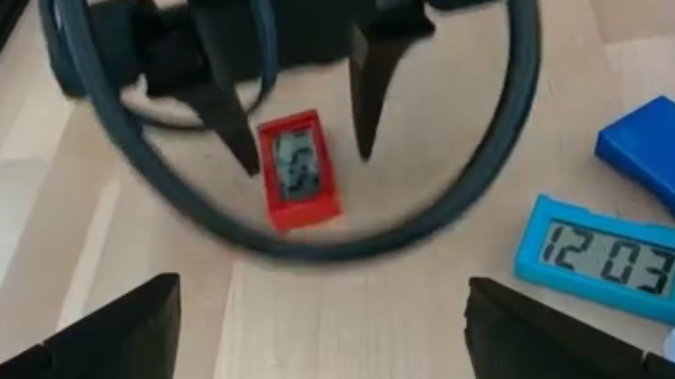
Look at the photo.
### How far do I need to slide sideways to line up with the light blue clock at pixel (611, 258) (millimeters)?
125 right

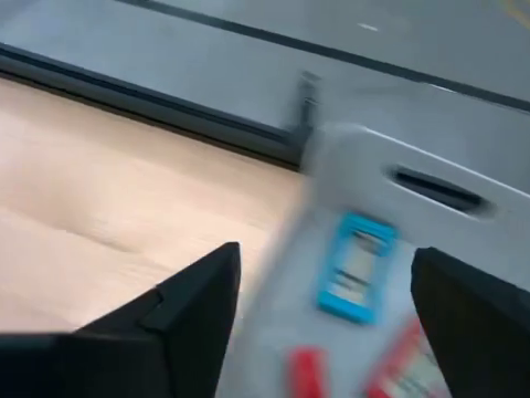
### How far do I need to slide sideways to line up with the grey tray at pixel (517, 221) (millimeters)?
105 right

